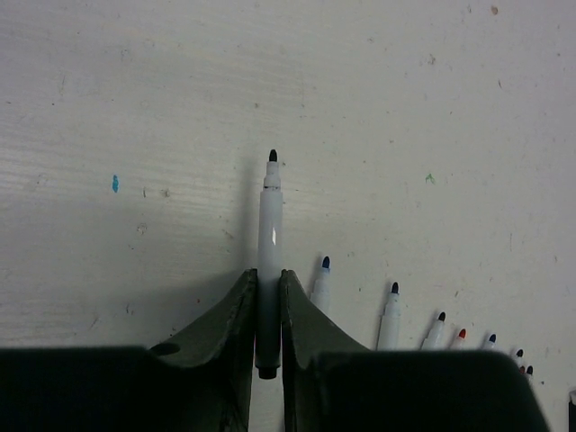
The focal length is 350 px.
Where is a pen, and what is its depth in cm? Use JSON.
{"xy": [269, 206], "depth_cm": 13.8}
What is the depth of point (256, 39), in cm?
15.5
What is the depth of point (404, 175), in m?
0.189
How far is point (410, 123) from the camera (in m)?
0.192
